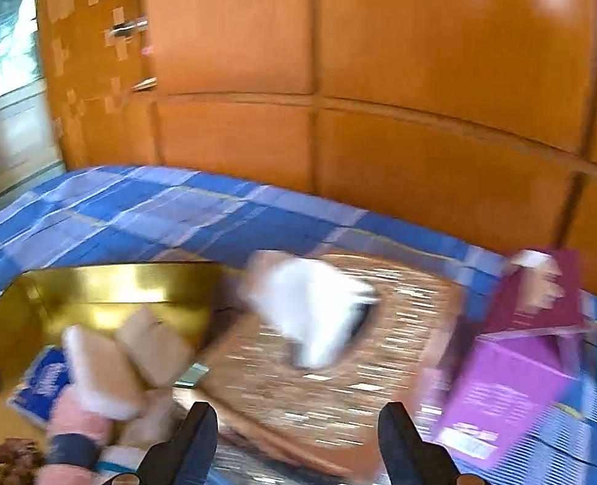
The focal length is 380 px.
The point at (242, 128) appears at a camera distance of 648 mm.
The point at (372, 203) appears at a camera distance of 575 mm.
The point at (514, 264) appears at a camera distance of 217 mm.
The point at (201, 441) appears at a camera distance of 91 mm.
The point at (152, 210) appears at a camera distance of 595 mm.
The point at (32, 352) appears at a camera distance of 330 mm.
